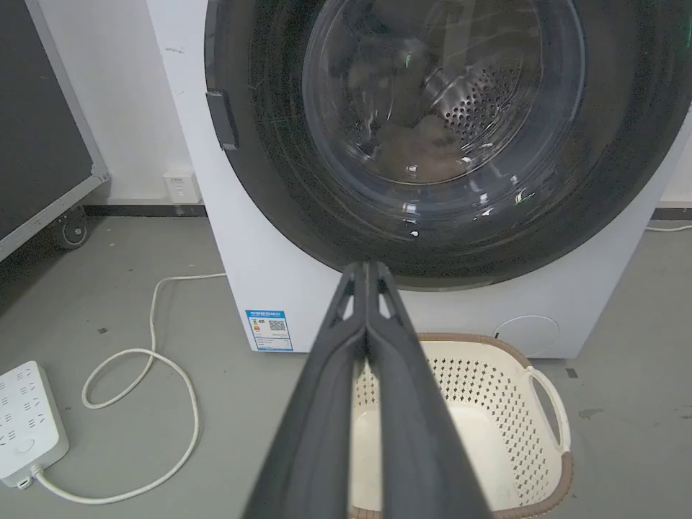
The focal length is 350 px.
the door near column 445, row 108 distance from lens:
41.9 cm
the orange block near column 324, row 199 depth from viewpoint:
Not found
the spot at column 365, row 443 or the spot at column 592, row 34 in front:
The spot at column 592, row 34
